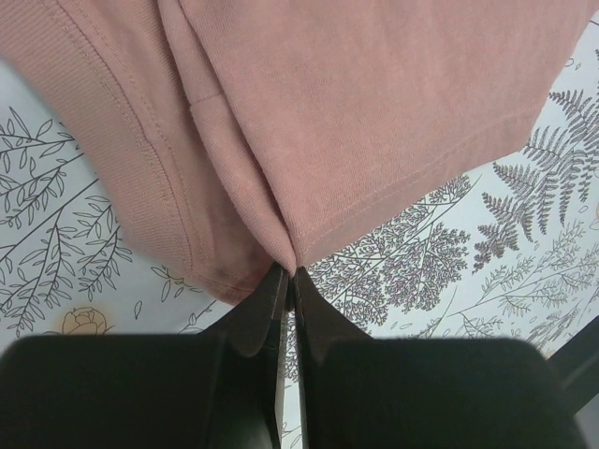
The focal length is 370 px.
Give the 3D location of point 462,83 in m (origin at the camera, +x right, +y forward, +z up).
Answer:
(0.073, 0.156, 0.062)

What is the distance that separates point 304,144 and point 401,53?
54mm

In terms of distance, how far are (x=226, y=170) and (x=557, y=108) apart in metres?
0.201

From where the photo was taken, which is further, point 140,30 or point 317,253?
point 317,253

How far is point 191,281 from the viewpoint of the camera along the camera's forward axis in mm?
159

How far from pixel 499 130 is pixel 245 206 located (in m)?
0.133

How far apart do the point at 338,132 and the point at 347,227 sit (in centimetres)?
3.9

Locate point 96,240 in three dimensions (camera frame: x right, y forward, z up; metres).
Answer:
(-0.074, 0.138, -0.005)

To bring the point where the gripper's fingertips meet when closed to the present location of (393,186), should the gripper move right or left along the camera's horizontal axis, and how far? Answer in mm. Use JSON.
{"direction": "right", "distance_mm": 44}

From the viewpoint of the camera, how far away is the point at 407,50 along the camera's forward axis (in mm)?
143

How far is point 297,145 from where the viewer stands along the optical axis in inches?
5.28

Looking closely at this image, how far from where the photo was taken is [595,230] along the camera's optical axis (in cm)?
27.2

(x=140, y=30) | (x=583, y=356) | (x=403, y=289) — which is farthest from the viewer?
(x=583, y=356)

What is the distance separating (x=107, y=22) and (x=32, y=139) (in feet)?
0.148

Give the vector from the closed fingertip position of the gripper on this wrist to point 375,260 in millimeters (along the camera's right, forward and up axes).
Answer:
(46, 47, 1)

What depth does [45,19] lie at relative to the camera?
10.7 cm

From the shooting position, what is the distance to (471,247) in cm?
22.3

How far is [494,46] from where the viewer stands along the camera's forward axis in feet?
0.522

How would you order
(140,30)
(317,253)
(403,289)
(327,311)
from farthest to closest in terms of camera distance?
1. (403,289)
2. (317,253)
3. (140,30)
4. (327,311)

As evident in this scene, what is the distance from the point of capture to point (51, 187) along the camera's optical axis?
0.126m

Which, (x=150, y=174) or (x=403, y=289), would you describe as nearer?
(x=150, y=174)

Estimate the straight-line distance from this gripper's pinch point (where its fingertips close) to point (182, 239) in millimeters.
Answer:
44

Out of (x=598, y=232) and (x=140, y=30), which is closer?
(x=140, y=30)

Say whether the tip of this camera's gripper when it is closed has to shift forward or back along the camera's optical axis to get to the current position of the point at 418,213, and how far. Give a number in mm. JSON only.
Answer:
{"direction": "forward", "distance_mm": 47}

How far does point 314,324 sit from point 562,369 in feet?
0.193

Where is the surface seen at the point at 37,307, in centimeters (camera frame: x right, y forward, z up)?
(-9.7, 13.8, -3.0)

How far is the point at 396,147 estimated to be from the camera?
0.493ft
